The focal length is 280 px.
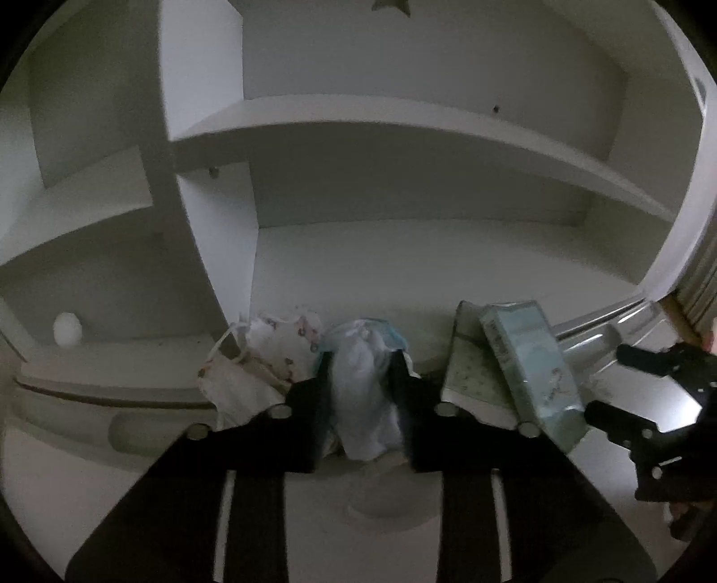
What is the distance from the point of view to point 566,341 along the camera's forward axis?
161 mm

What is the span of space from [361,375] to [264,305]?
0.089 metres

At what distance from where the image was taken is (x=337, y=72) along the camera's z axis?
15.4 centimetres

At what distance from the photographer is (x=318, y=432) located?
0.253 ft

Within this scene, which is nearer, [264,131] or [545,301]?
[264,131]

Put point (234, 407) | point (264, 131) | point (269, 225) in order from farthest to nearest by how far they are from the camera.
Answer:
point (269, 225)
point (234, 407)
point (264, 131)

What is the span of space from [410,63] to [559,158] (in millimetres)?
147

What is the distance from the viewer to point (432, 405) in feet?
0.265

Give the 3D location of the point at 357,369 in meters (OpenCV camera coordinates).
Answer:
(0.001, 0.029, 0.110)

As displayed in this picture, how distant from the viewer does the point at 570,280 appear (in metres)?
0.214

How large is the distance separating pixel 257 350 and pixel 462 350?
0.372 feet

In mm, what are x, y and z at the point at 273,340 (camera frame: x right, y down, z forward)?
(-44, 23, 143)

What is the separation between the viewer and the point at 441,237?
23.6cm

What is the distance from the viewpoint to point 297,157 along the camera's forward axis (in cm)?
18.8

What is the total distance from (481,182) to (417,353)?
193 mm

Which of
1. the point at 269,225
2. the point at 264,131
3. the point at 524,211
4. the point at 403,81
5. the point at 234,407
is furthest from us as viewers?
the point at 524,211

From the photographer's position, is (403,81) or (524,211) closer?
(403,81)

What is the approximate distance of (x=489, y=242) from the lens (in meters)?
0.242

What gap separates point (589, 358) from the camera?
0.493ft

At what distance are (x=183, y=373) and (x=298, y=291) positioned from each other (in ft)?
0.296

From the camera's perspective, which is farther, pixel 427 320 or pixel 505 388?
pixel 427 320

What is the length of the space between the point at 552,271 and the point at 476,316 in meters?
0.134

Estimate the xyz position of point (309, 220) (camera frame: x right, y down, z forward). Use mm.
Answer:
(-39, -66, 229)
